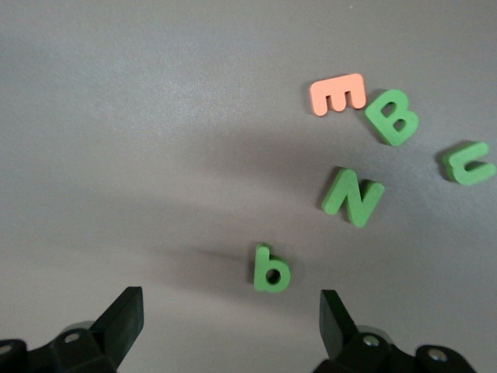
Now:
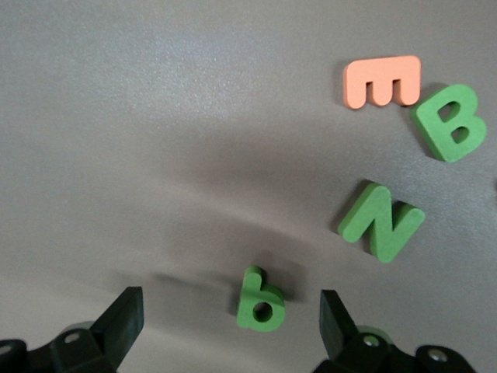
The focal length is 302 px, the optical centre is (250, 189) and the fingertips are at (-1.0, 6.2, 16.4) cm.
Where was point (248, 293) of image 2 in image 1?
[260, 263]
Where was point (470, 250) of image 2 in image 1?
[425, 210]
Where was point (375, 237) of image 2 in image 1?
[349, 208]
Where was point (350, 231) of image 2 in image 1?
[330, 206]
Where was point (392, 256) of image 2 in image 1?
[364, 221]
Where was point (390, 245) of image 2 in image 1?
[361, 213]
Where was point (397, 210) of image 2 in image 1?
[363, 186]
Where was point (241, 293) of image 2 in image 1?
[255, 264]
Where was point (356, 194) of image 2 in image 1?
[332, 178]
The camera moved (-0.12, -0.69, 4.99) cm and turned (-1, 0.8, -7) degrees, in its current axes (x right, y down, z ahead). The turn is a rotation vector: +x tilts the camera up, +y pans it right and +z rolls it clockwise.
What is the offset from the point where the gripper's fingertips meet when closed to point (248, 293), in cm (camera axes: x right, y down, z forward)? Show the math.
Same point in image 1: (260, 263)
Lens distortion: small
Corrected for the turn = (260, 263) rotated by (1, -0.8, 7) degrees = (247, 258)
Disparity in y = 258 − 293 = -35 px
Pixels from centre = 258 − 189 = 69 px
Depth = (focal length × move down − pixels from centre × move ahead) ÷ disparity = (302 × (-0.69) − 69 × 4.99) ÷ (-35) = (-208.38 − 344.31) ÷ (-35) = -552.69 ÷ (-35) = 15.8 cm
Right of the camera = (x − centre x) × depth ÷ focal length = (248 − 250) × 15.8 ÷ 302 = -0.1 cm
Down from the camera = (y − centre y) × depth ÷ focal length = (293 − 189) × 15.8 ÷ 302 = 5.4 cm
Offset = (right, down, depth) − fingertips = (-0.1, 5.4, 15.8) − (-1.0, 6.2, 16.4) = (0.9, -0.8, -0.6) cm
Would the fingertips close on that exact spot? yes
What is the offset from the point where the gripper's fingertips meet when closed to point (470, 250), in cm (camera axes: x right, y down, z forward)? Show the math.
Same point in image 1: (425, 210)
Lens distortion: small
Corrected for the turn = (425, 210) rotated by (1, -0.8, 7) degrees = (416, 225)
Disparity in x = 416 − 470 = -54 px
Pixels from centre = 416 − 250 = 166 px
Depth = (focal length × move right − pixels from centre × move ahead) ÷ disparity = (302 × (-0.12) − 166 × 4.99) ÷ (-54) = (-36.24 − 828.34) ÷ (-54) = -864.58 ÷ (-54) = 16.0 cm
Right of the camera ≈ 11.8 cm
Down from the camera ≈ 3.3 cm
Offset = (right, down, depth) − fingertips = (11.8, 3.3, 16.0) − (-1.0, 6.2, 16.4) = (12.8, -2.9, -0.4) cm
Would the fingertips close on that exact spot? no
